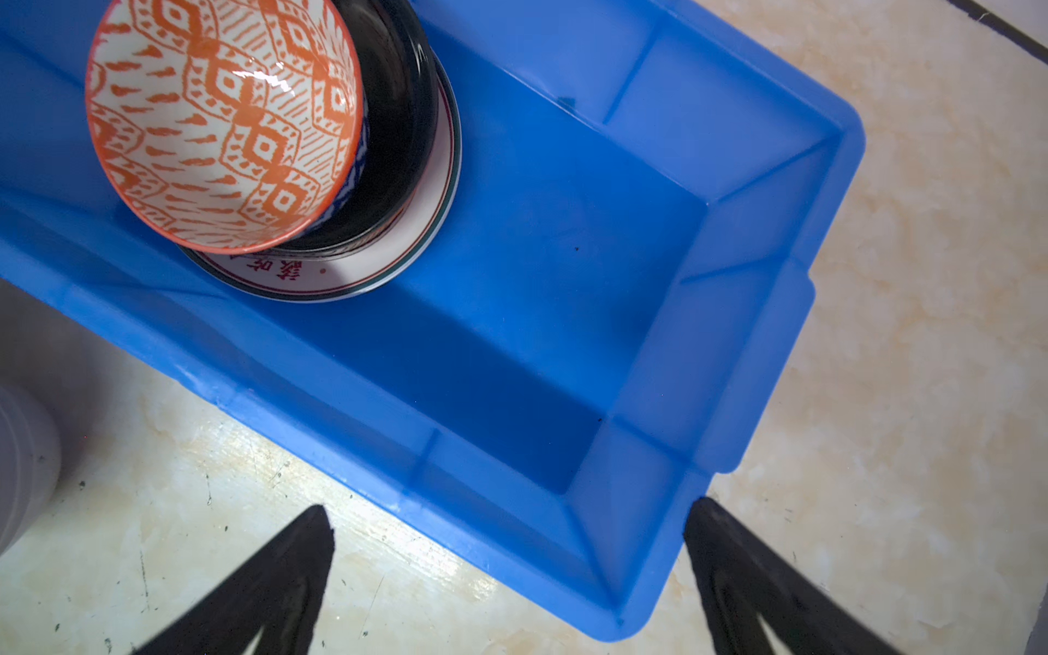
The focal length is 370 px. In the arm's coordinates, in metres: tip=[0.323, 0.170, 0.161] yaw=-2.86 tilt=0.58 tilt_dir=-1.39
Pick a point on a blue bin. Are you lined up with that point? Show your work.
Blue bin: pixel (533, 397)
Where the gripper would land: (491, 421)
Error right in the image ≈ 0.027 m
Error up in the image ≈ 0.015 m
Image right, in the arm's axes = (cos(yaw), sin(yaw)) = (cos(-2.86), sin(-2.86)) = (-0.961, -0.278)
Image up, in the arm's axes = (-sin(yaw), cos(yaw)) = (0.278, -0.961)
Move = error right * image right + error up * image up = 0.027 * (-0.961, -0.278) + 0.015 * (0.278, -0.961) = (-0.022, -0.022) m
New position = tip + move = (0.323, 0.170) + (-0.022, -0.022) = (0.301, 0.148) m
Distance to move = sqrt((-0.022)^2 + (-0.022)^2) = 0.031 m
Lined up (within 0.02 m)? 0.031 >= 0.02, so no
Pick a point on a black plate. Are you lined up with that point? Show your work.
Black plate: pixel (394, 55)
Where the gripper would land: (491, 421)
Error right in the image ≈ -0.054 m
Error up in the image ≈ 0.191 m
Image right, in the arm's axes = (cos(yaw), sin(yaw)) = (cos(-2.86), sin(-2.86)) = (-0.961, -0.278)
Image up, in the arm's axes = (-sin(yaw), cos(yaw)) = (0.278, -0.961)
Move = error right * image right + error up * image up = -0.054 * (-0.961, -0.278) + 0.191 * (0.278, -0.961) = (0.105, -0.169) m
New position = tip + move = (0.323, 0.170) + (0.105, -0.169) = (0.428, 0.001) m
Distance to move = sqrt(0.105^2 + (-0.169)^2) = 0.199 m
Lined up (within 0.02 m)? 0.199 >= 0.02, so no
